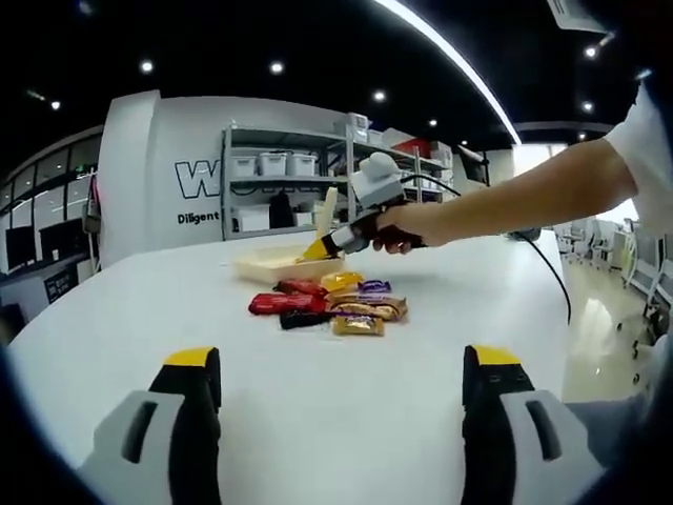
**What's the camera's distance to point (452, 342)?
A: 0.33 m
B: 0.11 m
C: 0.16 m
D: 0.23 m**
C

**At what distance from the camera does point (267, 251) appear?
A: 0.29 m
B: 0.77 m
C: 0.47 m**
C

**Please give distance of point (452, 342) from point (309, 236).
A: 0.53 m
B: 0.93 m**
B

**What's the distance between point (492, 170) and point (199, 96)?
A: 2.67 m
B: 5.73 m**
B

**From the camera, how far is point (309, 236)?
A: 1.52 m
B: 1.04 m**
B

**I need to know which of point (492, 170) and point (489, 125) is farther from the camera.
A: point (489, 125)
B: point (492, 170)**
B

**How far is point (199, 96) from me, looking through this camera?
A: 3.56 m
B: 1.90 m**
B

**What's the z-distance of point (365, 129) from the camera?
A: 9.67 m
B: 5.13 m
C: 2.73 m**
C

